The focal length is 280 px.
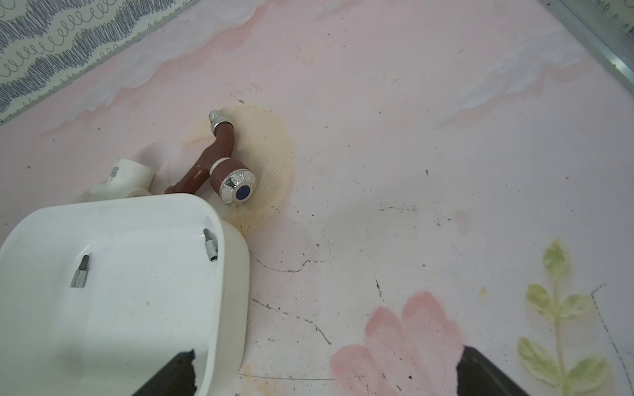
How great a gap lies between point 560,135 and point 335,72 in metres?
0.213

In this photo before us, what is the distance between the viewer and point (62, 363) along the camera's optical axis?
0.937 feet

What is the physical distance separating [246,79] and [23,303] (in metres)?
0.313

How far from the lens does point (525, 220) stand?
0.216m

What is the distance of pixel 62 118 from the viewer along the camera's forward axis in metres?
0.413

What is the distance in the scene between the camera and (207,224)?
283 millimetres

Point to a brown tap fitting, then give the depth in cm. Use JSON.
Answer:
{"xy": [226, 165], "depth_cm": 26.7}

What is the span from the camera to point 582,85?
0.766 ft

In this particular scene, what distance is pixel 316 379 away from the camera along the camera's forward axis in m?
0.223

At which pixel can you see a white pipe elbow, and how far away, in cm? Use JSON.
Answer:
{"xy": [126, 178], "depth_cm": 29.8}

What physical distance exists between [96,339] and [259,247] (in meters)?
0.192

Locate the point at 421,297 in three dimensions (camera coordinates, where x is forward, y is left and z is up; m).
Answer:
(0.220, -0.084, -0.074)

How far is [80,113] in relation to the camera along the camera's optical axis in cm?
40.6

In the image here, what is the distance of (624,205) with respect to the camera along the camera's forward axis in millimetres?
201

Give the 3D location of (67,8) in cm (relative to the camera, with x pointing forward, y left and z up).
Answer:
(39.2, 33.9, 23.9)

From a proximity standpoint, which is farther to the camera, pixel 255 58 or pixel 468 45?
pixel 255 58

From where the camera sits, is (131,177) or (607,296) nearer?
(607,296)

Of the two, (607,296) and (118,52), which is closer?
(607,296)

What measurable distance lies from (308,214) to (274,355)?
11.9 centimetres
